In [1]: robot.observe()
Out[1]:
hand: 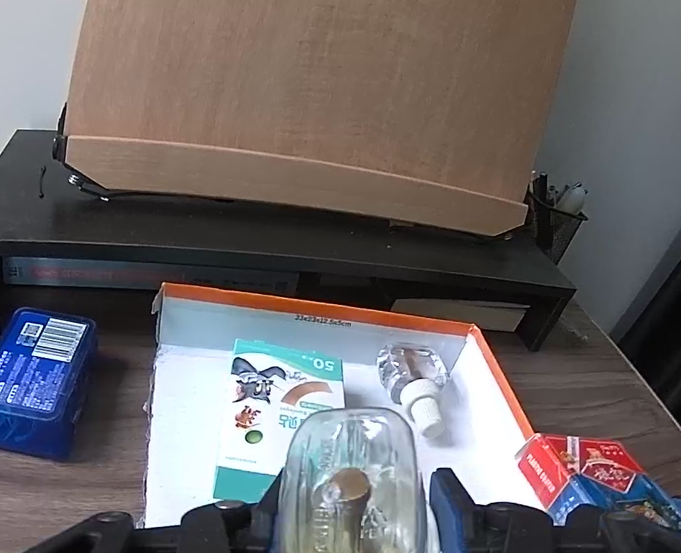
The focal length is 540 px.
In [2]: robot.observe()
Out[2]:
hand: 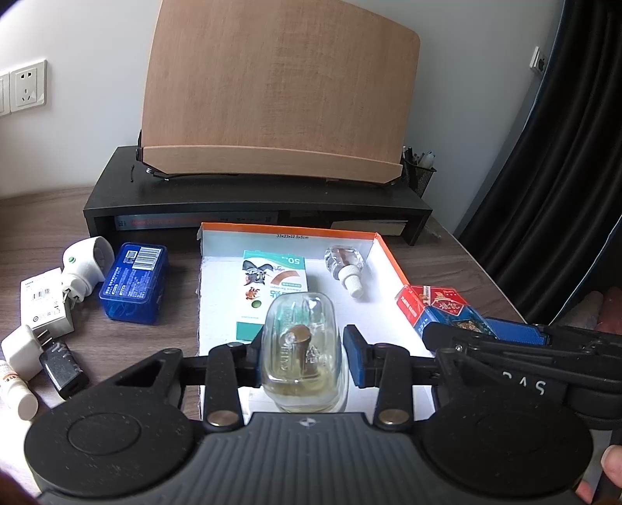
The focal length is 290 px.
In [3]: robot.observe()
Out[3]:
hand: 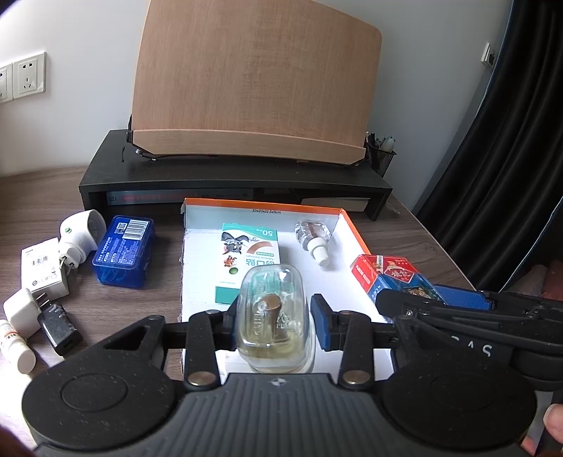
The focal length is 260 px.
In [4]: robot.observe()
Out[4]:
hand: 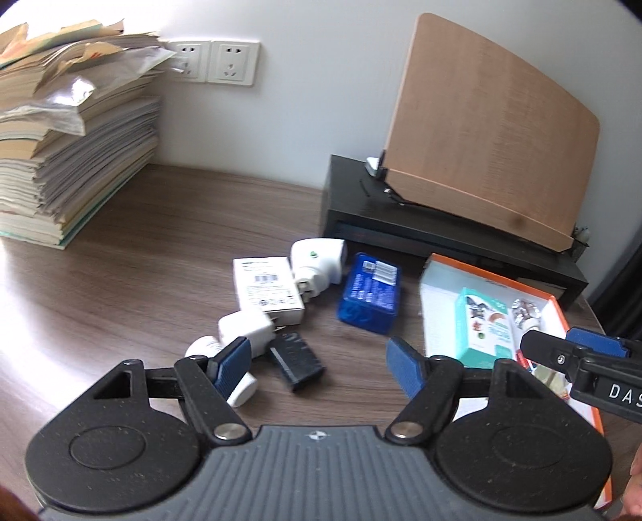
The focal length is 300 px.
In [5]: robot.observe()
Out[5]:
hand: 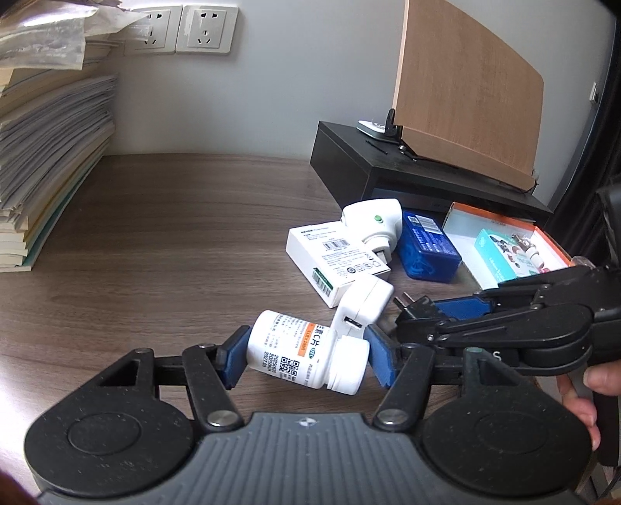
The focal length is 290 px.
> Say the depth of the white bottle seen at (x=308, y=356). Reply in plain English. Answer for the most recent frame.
About 125 millimeters.
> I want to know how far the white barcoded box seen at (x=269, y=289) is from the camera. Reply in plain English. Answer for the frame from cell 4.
Close to 294 millimeters.
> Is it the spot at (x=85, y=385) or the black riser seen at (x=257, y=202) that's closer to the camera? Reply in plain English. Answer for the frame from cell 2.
The spot at (x=85, y=385) is closer to the camera.
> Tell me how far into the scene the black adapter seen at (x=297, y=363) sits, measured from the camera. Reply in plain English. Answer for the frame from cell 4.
I'd say 246 millimeters.
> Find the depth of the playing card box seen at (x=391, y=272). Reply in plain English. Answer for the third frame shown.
Approximately 192 millimeters.
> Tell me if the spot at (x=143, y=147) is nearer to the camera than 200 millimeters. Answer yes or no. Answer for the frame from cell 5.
no
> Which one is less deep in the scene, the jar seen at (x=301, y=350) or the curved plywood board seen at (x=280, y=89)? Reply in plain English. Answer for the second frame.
Should be the jar.
